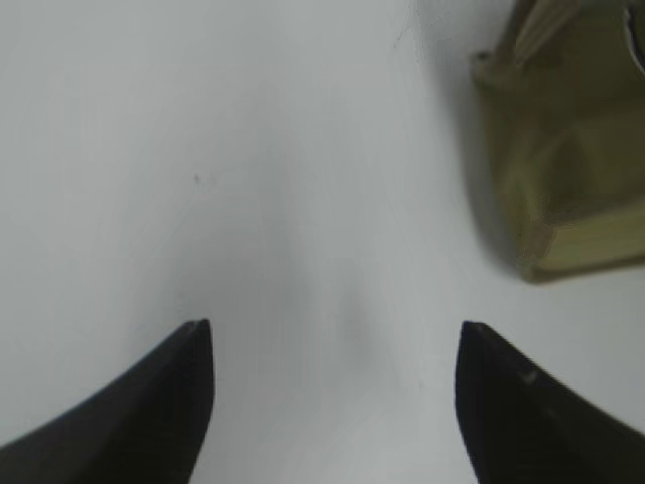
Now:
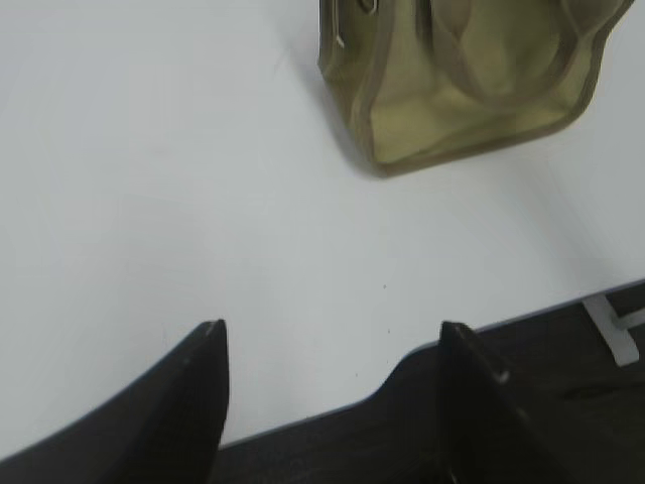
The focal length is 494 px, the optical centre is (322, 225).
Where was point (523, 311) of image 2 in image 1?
out of view
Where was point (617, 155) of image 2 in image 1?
out of view
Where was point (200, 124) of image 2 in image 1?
[286, 165]
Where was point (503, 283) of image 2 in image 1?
out of view
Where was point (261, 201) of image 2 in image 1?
[358, 319]
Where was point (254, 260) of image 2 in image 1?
[335, 421]
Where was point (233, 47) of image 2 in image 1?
[353, 24]
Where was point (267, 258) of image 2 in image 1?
[354, 421]
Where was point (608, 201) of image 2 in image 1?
out of view
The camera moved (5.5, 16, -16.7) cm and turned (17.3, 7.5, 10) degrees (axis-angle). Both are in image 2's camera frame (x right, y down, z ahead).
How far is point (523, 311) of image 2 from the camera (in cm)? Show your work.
In image 1: out of view, so can't triangulate
Estimated depth ~ 39.4 cm
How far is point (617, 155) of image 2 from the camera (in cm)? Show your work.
In image 1: out of view, so can't triangulate
Estimated depth ~ 48.2 cm
